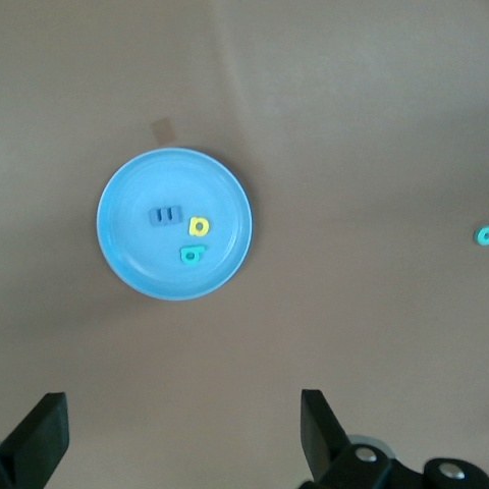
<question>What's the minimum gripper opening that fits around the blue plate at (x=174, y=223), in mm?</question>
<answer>About 196 mm</answer>
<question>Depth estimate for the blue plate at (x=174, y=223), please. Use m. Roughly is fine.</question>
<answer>About 0.52 m</answer>
